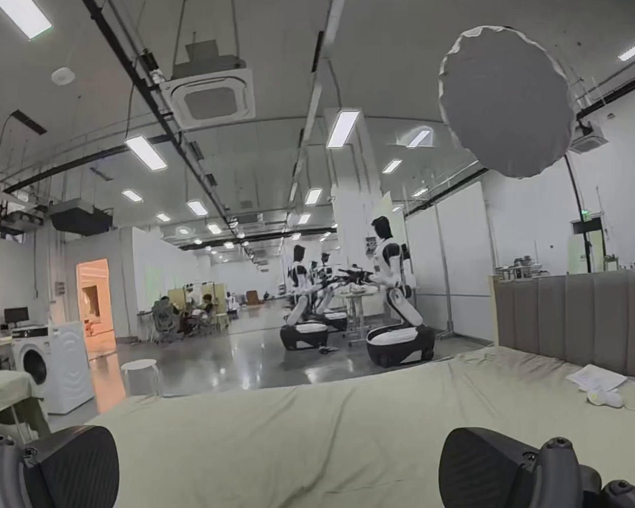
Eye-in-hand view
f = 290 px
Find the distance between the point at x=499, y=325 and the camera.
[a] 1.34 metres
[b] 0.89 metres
a
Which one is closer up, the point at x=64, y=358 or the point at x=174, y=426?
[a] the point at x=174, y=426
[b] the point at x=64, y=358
a
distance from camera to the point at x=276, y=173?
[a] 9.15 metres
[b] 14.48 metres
a
